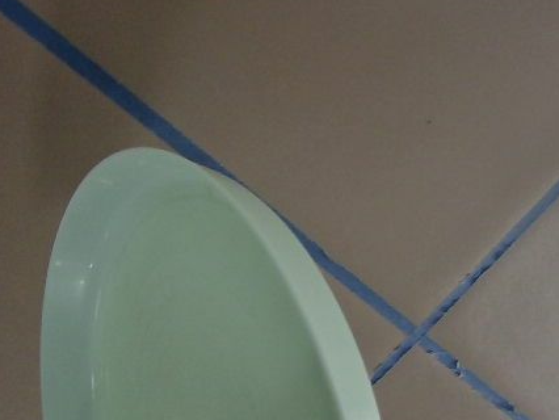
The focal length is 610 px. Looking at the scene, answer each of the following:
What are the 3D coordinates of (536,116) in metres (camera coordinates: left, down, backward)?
(-0.172, -0.063, -0.394)

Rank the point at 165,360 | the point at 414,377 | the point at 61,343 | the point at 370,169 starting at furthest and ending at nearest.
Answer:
the point at 414,377 → the point at 370,169 → the point at 61,343 → the point at 165,360

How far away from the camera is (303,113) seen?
0.351m

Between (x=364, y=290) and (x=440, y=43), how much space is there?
169mm

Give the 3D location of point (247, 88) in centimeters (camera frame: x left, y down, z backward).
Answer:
(1.8, -6.7, -33.6)

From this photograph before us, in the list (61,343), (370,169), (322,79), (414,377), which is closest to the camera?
(61,343)

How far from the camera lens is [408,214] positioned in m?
0.398

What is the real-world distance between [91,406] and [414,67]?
0.249 meters

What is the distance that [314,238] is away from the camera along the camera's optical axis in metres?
0.386

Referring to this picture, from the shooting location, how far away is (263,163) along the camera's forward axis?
1.171 ft

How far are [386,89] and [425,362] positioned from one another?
0.211m

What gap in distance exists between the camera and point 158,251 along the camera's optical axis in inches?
9.51

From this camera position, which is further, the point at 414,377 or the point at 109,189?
the point at 414,377

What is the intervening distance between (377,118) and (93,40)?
16.4 cm

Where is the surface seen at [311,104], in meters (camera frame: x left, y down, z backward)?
(-0.019, -0.061, -0.349)

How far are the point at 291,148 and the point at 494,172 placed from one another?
5.76 inches

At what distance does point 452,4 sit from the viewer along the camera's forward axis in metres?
0.346

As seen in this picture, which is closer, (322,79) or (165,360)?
(165,360)

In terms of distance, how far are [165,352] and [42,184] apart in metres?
0.136

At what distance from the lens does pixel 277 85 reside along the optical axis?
340mm

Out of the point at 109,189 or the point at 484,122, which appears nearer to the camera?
the point at 109,189

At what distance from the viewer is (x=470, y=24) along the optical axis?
35.5 centimetres

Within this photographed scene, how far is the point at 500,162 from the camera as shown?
402 mm
